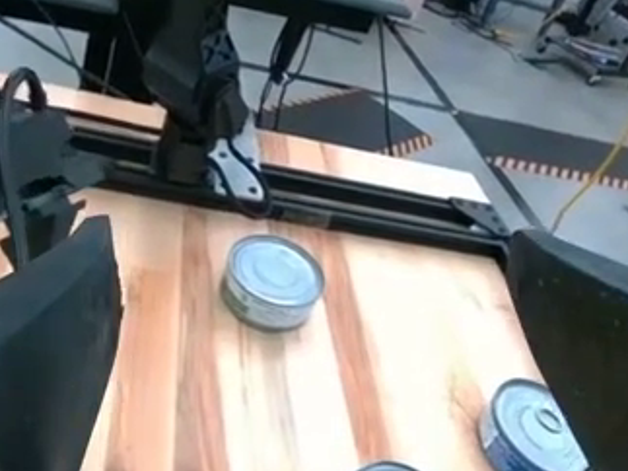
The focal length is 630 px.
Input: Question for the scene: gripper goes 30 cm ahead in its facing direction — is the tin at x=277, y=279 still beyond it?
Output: yep
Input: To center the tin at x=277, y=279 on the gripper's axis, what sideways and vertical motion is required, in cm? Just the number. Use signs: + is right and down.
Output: -0.2, 24.0
